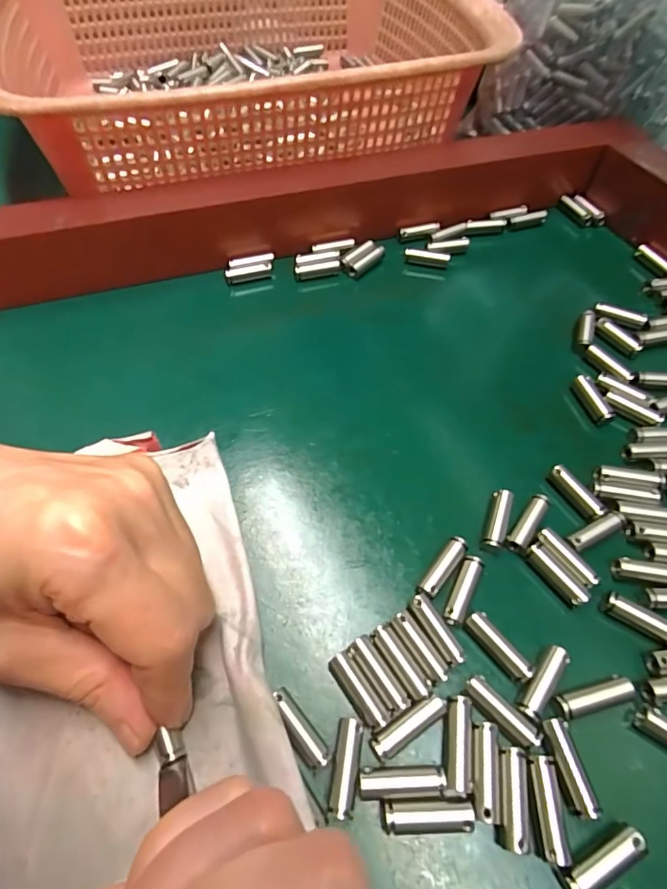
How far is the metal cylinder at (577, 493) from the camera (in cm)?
18.9
